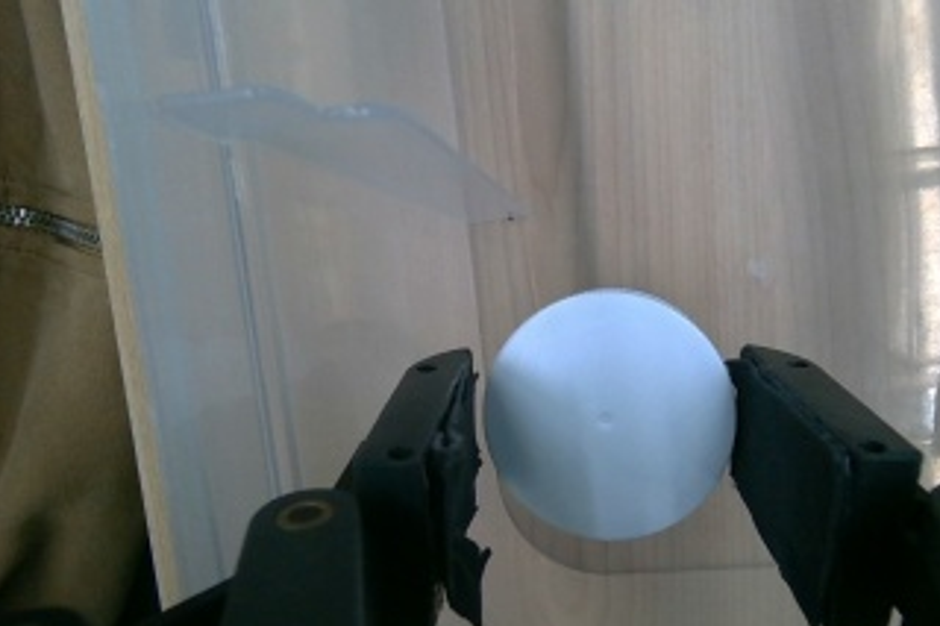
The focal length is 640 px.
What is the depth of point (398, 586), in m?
0.072
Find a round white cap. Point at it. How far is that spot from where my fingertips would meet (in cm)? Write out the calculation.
Where the fingertips would meet: at (601, 390), depth ≈ 11.2 cm
Round white cap: at (606, 409), depth ≈ 8.5 cm
Ahead = object depth - fingertip depth = 8.5 - 11.2 = -2.7 cm
Right of the fingertips ≈ -0.1 cm
Down from the fingertips ≈ 0.1 cm
Distance = √(ahead² + right² + down²) = √((-2.7)² + (-0.1)² + 0.1²) = 2.7 cm
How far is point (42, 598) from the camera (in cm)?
22.1
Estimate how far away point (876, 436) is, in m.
0.069
